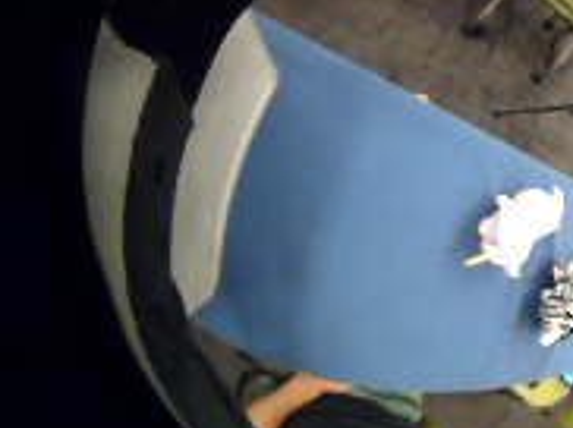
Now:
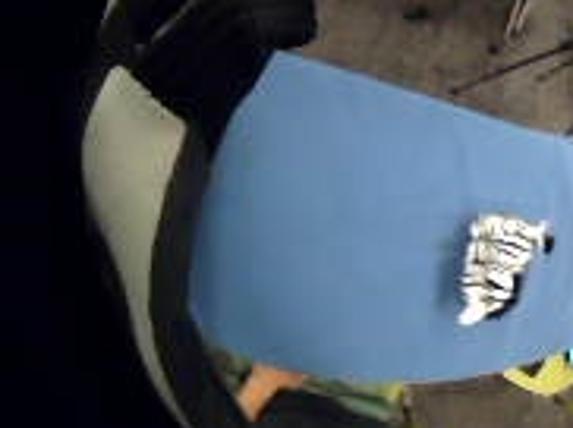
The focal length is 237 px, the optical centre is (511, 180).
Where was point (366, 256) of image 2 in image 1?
[471, 289]
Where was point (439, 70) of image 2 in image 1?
[486, 91]
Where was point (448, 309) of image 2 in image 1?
[523, 333]
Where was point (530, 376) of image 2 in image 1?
[530, 389]
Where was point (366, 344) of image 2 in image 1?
[454, 360]
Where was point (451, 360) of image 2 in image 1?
[512, 371]
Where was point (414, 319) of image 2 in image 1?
[495, 339]
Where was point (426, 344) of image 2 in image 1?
[498, 359]
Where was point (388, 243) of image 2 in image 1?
[489, 279]
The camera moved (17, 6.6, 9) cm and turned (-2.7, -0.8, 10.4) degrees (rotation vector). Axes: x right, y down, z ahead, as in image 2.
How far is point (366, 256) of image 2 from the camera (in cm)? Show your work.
In image 1: (471, 289)
Lens distortion: too large to triangulate
Depth: about 28.6 cm
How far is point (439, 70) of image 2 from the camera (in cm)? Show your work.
In image 1: (486, 91)
Lens distortion: too large to triangulate
Depth: about 115.1 cm
